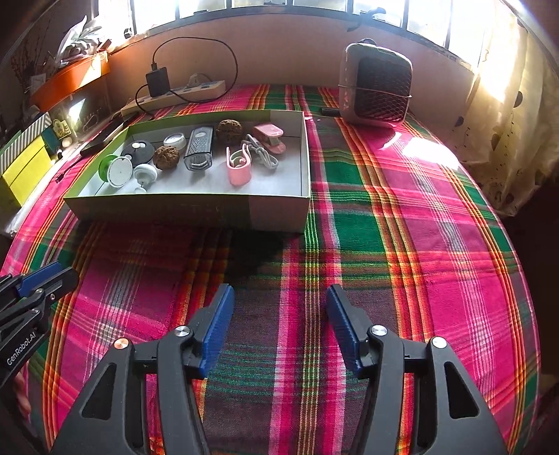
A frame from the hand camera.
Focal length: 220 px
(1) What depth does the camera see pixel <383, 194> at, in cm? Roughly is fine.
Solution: The camera is 18cm from pixel <383, 194>.
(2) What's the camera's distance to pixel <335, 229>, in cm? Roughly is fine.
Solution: I'd estimate 16cm.
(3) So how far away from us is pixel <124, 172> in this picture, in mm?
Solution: That's 183mm.
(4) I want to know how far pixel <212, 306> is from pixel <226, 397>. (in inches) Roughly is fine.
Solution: About 2in.
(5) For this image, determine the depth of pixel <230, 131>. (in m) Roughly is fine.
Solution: Close to 0.21m.
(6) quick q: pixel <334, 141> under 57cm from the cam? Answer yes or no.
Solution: Yes
